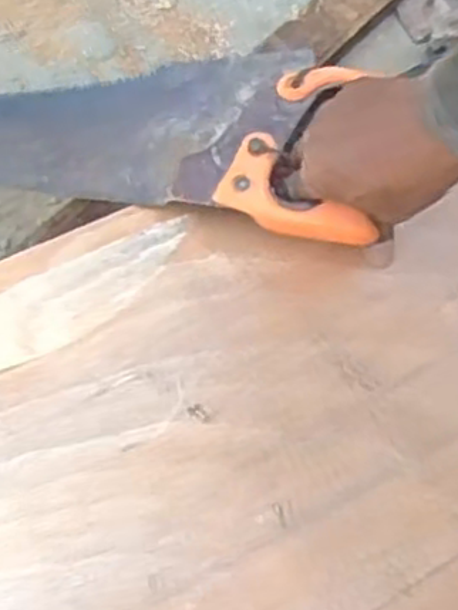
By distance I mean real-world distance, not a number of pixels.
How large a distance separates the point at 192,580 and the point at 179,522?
3.1cm

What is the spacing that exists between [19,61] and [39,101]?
0.24 m

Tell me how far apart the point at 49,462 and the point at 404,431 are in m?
0.22

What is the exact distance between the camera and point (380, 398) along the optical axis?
0.61 m

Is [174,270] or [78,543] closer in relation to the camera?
[78,543]

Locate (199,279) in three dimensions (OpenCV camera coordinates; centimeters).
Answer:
(-2.0, -1.8, 62.8)

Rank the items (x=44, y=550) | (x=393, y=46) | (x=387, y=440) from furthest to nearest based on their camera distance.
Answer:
1. (x=393, y=46)
2. (x=387, y=440)
3. (x=44, y=550)

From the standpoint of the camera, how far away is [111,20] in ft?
3.02

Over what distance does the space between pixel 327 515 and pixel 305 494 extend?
1.7 cm

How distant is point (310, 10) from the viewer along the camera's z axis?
925 millimetres

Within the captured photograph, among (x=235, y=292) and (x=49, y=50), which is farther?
(x=49, y=50)

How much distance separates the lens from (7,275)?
60.5 centimetres

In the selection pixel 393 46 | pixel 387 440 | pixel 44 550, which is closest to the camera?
pixel 44 550

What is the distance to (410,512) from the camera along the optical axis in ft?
1.91

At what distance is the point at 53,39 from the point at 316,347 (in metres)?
0.46

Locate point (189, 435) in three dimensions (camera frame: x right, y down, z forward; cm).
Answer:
(-2.5, 7.7, 57.9)

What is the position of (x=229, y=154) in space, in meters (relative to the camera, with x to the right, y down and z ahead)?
(0.001, -0.104, 0.637)

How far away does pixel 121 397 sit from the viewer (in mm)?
582

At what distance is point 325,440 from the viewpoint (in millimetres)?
592

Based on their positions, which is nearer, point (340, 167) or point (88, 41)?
point (340, 167)

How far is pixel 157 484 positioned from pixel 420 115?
0.26 metres

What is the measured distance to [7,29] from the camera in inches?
35.28

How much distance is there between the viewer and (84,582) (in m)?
0.53
